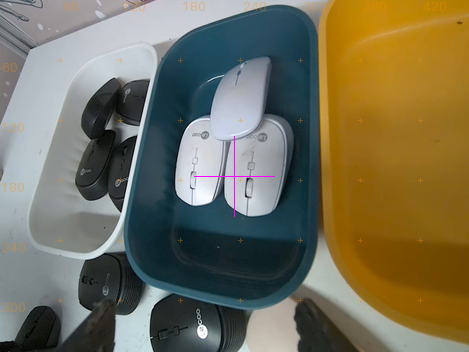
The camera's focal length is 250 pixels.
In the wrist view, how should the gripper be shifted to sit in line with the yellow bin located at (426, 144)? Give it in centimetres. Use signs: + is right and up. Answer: (17.8, 1.7)
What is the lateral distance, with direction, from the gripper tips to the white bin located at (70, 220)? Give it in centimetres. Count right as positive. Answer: -19.3
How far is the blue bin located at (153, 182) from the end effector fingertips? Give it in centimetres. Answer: 17.8
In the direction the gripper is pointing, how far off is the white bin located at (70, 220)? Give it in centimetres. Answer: 21.5
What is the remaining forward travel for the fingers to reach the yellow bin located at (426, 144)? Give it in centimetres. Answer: 12.6
